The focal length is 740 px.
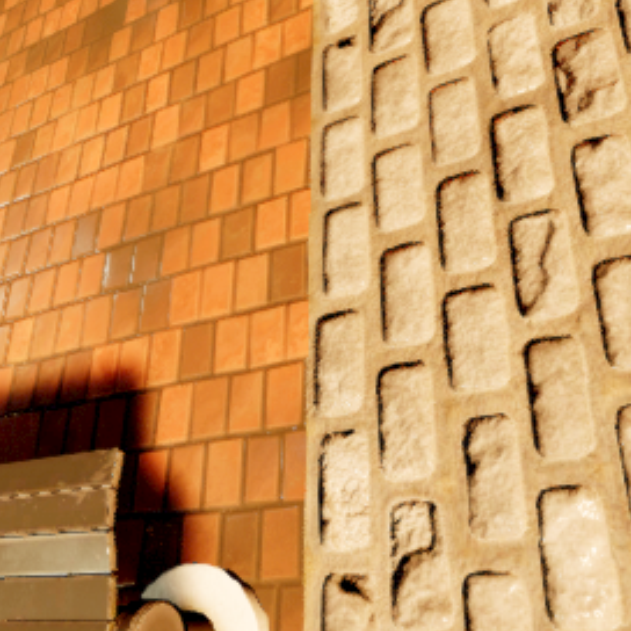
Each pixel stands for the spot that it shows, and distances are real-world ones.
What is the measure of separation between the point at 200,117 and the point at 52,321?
941 millimetres

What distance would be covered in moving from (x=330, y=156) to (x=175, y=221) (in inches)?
24.6

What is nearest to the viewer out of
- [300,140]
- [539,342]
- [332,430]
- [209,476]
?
[539,342]

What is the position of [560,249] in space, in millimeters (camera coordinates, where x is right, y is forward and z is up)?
(590, 1846, 164)

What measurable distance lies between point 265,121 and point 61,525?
1.57 metres

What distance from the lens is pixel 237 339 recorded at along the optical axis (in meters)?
2.24

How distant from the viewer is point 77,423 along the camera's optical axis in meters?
2.42

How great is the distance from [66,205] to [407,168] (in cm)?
149

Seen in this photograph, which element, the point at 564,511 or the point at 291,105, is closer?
the point at 564,511

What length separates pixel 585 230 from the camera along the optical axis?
72.2 inches

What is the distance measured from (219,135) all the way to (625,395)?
1.65m

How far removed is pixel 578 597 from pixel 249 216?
146cm

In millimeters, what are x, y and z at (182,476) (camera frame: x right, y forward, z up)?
(-392, 2140, -464)

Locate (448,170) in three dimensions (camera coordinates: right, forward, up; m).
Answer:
(0.37, 2.09, 0.41)

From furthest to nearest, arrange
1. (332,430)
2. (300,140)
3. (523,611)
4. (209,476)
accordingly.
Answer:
(300,140), (209,476), (332,430), (523,611)

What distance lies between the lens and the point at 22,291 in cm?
286

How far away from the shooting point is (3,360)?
108 inches

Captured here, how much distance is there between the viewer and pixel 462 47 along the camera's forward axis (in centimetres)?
224

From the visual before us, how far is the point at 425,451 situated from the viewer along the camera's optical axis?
1805 mm

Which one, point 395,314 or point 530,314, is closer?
point 530,314

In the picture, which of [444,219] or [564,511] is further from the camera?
[444,219]

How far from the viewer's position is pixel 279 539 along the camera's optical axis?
6.29 ft

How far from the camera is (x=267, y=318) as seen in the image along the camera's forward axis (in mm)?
2214
